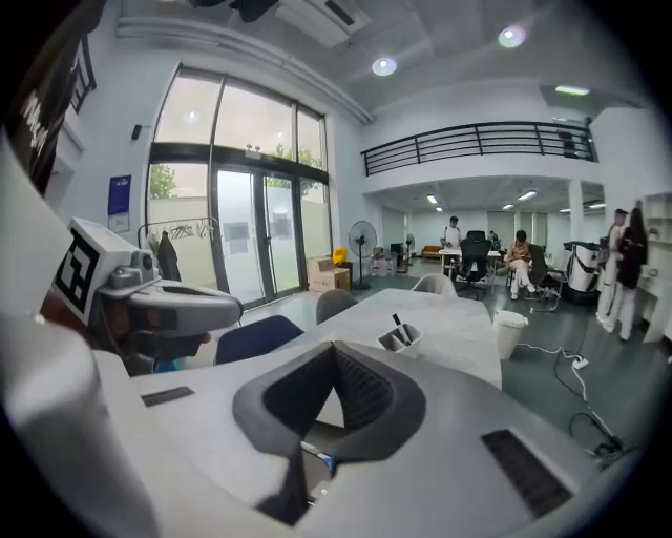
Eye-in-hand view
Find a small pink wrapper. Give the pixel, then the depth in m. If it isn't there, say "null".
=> null
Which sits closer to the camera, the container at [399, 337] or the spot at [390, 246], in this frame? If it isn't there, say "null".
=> container at [399, 337]
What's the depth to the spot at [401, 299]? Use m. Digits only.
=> 0.84
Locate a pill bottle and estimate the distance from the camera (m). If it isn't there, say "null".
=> null
